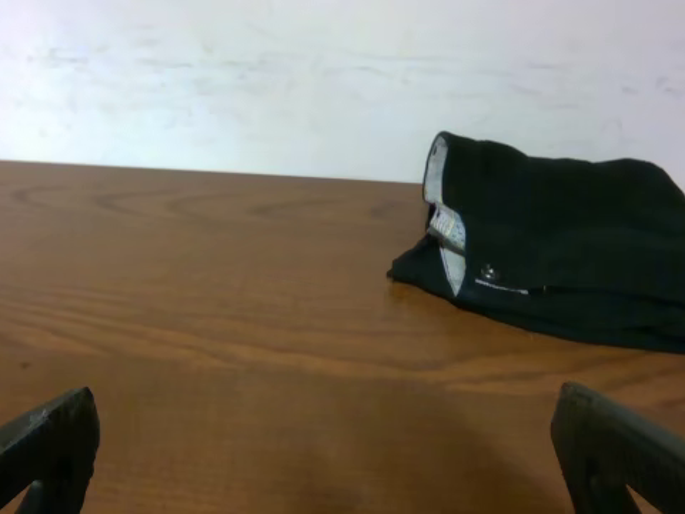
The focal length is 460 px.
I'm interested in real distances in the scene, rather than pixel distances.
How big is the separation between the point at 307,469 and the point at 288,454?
0.015 metres

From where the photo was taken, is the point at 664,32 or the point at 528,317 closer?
the point at 528,317

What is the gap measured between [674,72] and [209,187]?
0.559 m

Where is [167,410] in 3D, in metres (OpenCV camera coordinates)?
(-0.115, 0.101, 0.299)

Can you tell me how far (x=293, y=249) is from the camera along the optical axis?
0.473 meters

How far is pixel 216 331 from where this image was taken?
365 millimetres

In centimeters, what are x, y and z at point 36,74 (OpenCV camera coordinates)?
(-40.1, -23.8, 58.1)

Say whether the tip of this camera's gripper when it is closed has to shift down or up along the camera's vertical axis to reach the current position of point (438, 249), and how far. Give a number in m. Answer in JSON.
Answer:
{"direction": "up", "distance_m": 0.042}

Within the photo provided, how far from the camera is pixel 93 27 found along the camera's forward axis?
546 mm

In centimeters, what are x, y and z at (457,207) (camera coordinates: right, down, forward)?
(11.0, -4.8, 45.2)

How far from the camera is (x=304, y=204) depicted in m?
0.559

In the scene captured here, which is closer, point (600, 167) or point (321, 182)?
point (600, 167)

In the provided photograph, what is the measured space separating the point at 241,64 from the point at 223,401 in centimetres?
41.5

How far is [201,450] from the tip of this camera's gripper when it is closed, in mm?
216

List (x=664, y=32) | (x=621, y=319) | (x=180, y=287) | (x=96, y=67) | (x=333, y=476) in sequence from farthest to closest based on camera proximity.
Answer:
(x=96, y=67)
(x=664, y=32)
(x=180, y=287)
(x=621, y=319)
(x=333, y=476)

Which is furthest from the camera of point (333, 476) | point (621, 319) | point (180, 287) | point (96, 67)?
point (96, 67)

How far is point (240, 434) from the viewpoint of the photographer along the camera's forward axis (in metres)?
0.288

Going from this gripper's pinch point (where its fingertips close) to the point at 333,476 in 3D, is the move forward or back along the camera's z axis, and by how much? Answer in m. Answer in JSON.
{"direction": "forward", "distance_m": 0.173}

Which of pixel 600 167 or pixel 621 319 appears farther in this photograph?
pixel 600 167

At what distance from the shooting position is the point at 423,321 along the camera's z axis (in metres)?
0.386

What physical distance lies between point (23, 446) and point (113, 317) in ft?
1.094

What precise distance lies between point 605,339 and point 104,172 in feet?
2.031

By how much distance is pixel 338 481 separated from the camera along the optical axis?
0.869 ft

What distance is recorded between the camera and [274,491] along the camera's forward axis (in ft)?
0.846

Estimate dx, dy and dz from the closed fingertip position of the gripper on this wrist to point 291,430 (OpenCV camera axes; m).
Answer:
(-0.028, 0.075, 0.197)

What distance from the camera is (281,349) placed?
35.3 cm

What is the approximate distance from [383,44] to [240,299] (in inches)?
13.34
